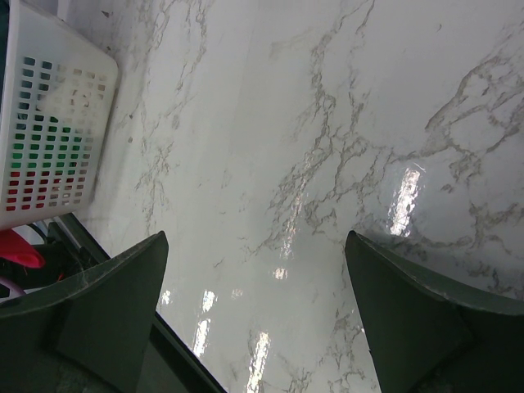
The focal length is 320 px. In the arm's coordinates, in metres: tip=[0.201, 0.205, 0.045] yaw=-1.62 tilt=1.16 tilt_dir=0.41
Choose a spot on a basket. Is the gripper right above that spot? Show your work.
Basket: pixel (60, 78)
Spot straight below the gripper: (303, 239)
Offset right in the image ≈ -0.238 m
Offset up in the image ≈ 0.154 m
Image right, in the arm's axes = (cos(yaw), sin(yaw)) = (cos(-1.62), sin(-1.62)) = (-0.049, -0.999)
Image up, in the arm's axes = (-sin(yaw), cos(yaw)) = (0.999, -0.049)
Move = offset right × image right + offset up × image up = -0.238 × (-0.049, -0.999) + 0.154 × (0.999, -0.049) = (0.166, 0.230) m
Target = tip + move = (0.201, 0.205) + (0.166, 0.230) = (0.367, 0.435) m
Length of the move = √(0.166² + 0.230²) = 0.284 m
Lined up (within 0.02 m)? 0.284 ≥ 0.02, so no
